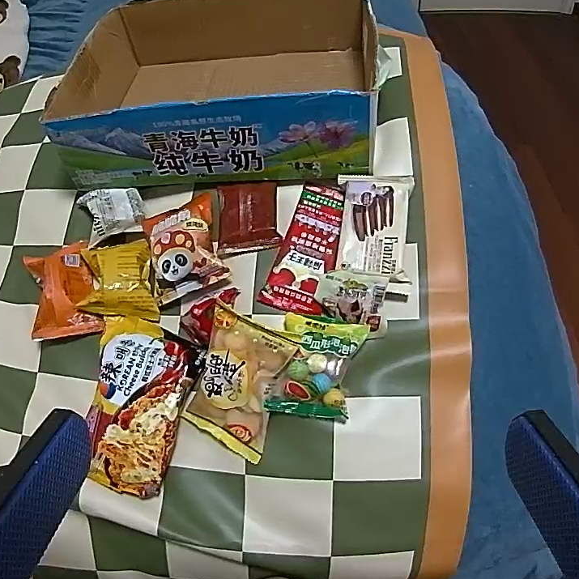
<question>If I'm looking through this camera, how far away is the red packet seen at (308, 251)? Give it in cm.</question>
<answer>46.8 cm</answer>
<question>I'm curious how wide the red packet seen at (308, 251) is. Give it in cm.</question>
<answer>5.2 cm</answer>
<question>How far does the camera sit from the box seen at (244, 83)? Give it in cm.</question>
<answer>60.4 cm</answer>
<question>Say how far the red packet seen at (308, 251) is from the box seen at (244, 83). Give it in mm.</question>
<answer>269 mm</answer>
